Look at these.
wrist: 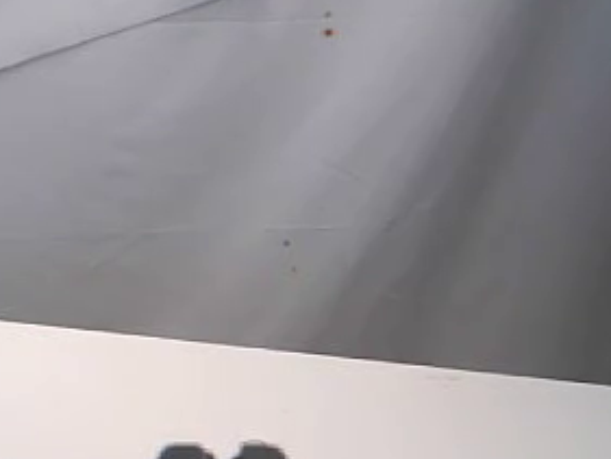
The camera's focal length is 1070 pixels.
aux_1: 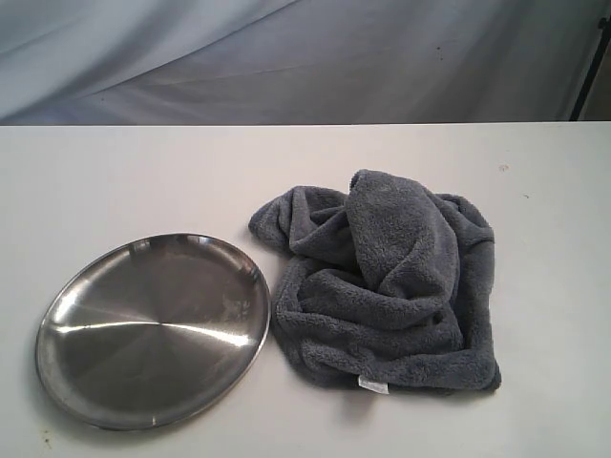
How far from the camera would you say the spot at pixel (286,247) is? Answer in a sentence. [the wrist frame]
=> The depth is 1.25 m.
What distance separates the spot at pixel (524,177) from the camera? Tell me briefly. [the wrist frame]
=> Approximately 1.26 m.
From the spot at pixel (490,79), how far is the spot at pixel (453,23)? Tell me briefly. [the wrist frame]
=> Around 0.08 m.
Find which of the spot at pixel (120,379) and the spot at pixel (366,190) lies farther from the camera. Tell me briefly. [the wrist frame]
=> Probably the spot at pixel (366,190).
